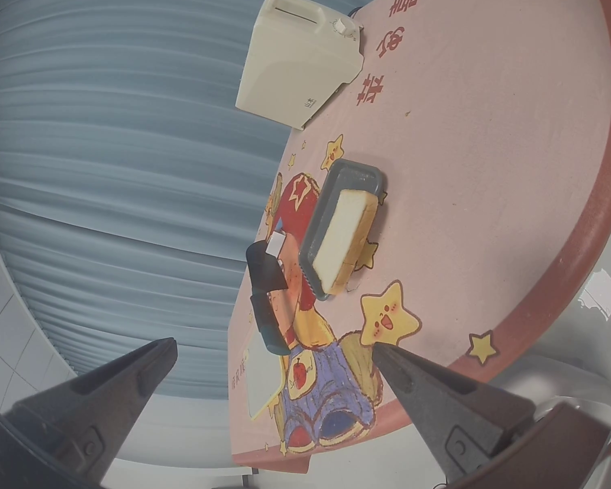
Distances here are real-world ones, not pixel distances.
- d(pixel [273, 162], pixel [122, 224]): 37.4 inches
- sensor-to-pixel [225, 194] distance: 41.3 inches
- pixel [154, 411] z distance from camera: 85.0 inches
